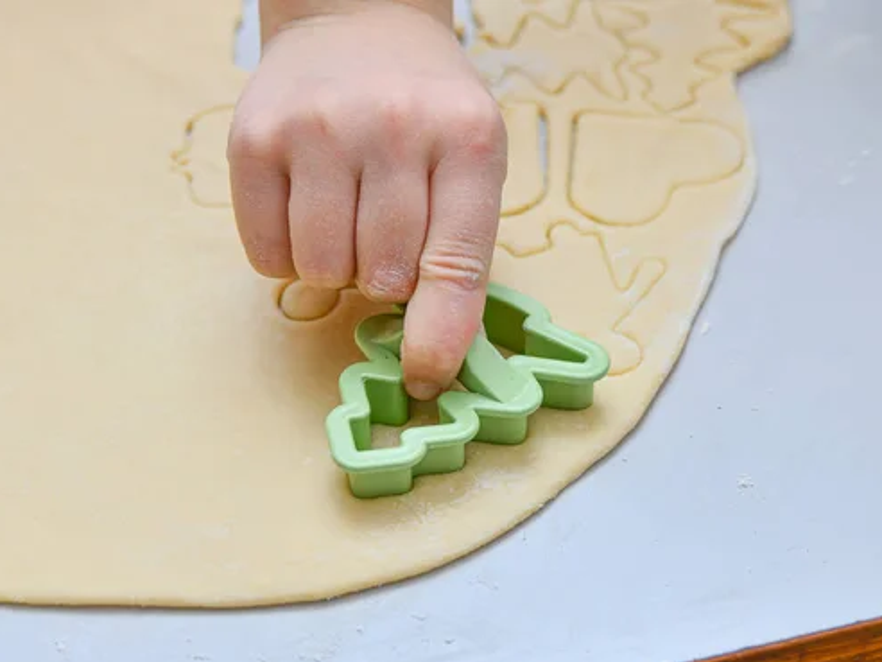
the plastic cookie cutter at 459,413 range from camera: 0.369 m
